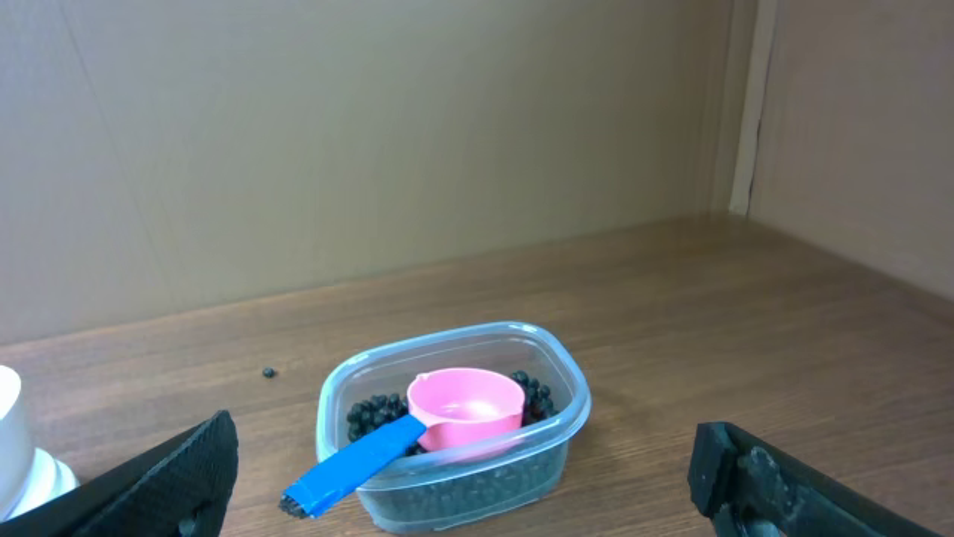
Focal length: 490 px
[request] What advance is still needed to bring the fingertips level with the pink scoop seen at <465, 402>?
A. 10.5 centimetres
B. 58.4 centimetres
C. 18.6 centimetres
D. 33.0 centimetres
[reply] C.
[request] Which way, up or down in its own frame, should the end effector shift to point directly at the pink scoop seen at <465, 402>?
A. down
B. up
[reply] A.
